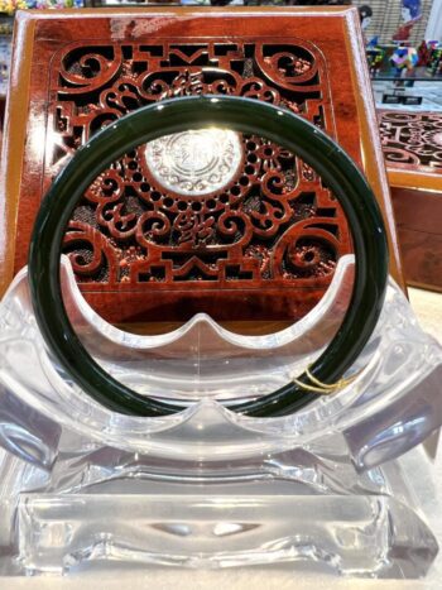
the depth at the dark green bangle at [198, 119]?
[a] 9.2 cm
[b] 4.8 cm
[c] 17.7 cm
[c]
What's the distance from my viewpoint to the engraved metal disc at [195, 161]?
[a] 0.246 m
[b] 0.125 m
[a]
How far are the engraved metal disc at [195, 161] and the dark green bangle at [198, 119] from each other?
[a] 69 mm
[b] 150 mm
[a]
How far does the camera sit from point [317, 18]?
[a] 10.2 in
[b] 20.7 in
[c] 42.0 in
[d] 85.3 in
[a]
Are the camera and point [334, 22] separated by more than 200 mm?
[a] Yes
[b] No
[a]
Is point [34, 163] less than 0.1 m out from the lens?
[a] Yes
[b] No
[b]
